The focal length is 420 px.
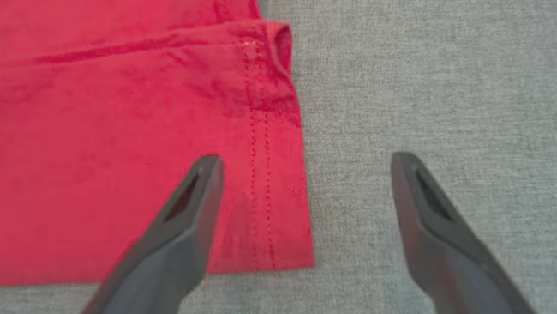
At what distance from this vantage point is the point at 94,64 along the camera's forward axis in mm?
155

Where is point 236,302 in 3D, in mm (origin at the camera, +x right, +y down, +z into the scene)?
(-14, 48, 142)

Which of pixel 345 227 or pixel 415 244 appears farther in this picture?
pixel 345 227

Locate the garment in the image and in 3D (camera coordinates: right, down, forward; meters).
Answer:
[0, 167], at (-0.099, 0.004, 0.152)

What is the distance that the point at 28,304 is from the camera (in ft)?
0.471

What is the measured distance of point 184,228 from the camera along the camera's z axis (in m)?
0.083

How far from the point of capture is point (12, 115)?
0.509 feet

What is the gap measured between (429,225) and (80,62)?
0.135 meters

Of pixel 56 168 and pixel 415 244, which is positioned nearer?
pixel 415 244

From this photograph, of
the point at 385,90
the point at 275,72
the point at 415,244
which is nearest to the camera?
the point at 415,244

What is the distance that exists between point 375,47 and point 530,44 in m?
0.063

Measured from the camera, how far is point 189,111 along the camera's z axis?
15.0cm

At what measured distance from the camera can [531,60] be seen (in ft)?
0.536

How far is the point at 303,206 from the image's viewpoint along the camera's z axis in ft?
0.466

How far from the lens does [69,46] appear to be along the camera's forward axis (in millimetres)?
166

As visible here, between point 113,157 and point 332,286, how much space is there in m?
0.087

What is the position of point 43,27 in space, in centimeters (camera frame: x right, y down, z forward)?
(-9.6, -5.3, 17.0)

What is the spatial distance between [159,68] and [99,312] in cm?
10.2
